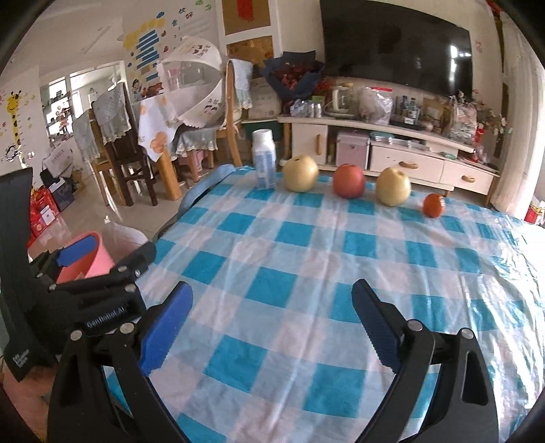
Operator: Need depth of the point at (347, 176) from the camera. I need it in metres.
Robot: 0.398 metres
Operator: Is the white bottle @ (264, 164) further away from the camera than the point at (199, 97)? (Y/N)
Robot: N
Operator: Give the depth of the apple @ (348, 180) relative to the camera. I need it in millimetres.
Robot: 398 millimetres
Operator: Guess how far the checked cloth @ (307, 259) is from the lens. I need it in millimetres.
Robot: 303 millimetres
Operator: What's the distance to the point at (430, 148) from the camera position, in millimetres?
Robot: 1074 millimetres
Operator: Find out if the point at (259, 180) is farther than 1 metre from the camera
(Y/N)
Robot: N
